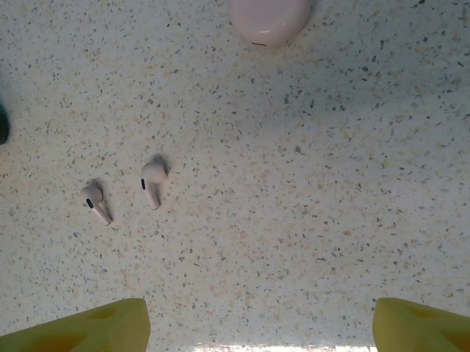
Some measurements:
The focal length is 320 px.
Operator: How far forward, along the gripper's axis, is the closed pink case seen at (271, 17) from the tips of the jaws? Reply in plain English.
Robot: Depth-wise, along the approach, the closed pink case seen at (271, 17) lies in front of the fingers by 13 centimeters.
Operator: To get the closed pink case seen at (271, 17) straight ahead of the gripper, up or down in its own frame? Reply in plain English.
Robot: In the gripper frame, the vertical direction toward the closed pink case seen at (271, 17) is up.
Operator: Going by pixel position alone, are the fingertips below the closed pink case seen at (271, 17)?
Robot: Yes.
